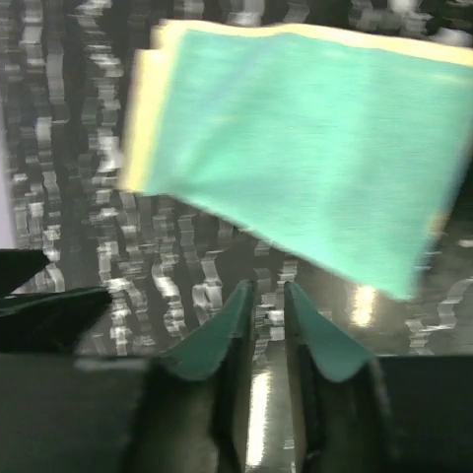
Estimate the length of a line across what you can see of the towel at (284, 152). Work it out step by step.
Real span ≈ 13.2 cm
Endpoints: (253, 231), (335, 28)
Span in the image = √((335 - 253)² + (231 - 28)²) = 219 px
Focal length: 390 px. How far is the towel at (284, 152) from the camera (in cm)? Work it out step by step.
Distance from the camera = focal length × real span / span in the image = 390 × 13.2 / 219 = 23.5 cm
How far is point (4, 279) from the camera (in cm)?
26.8
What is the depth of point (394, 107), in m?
0.207
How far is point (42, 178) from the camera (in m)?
0.455
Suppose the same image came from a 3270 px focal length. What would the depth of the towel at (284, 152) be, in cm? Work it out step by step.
Distance from the camera = focal length × real span / span in the image = 3270 × 13.2 / 219 = 197.1 cm
